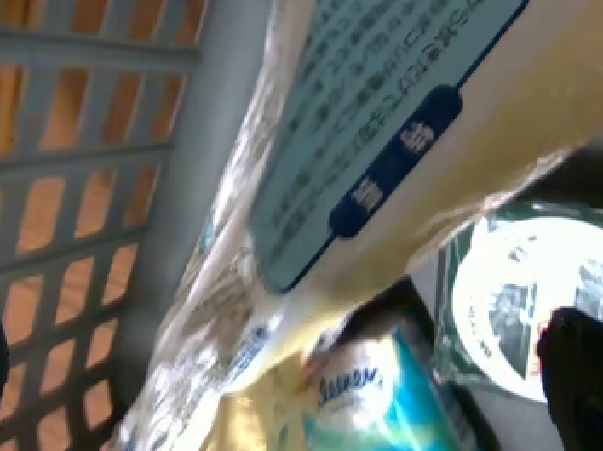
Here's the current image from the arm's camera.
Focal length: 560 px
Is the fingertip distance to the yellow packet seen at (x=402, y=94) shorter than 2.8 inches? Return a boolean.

true

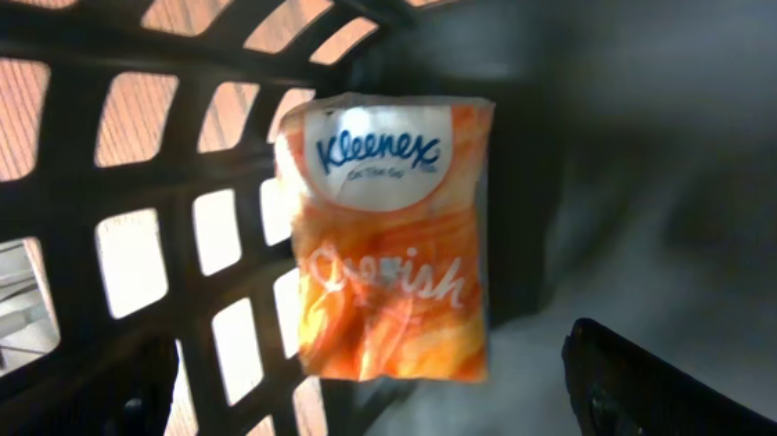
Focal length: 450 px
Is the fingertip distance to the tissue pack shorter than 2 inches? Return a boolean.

true

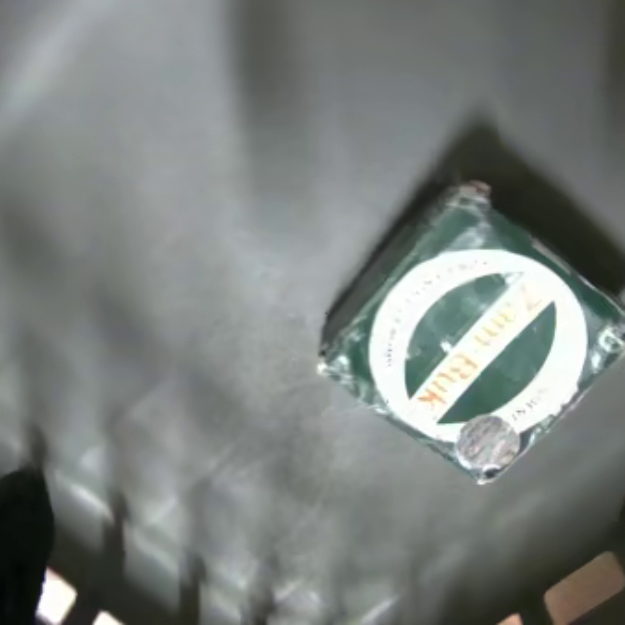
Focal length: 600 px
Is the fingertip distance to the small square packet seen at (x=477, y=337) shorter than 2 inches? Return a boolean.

false

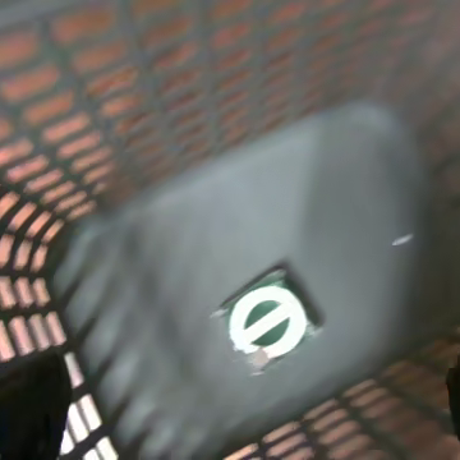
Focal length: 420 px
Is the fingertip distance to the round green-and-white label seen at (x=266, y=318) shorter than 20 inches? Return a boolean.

true

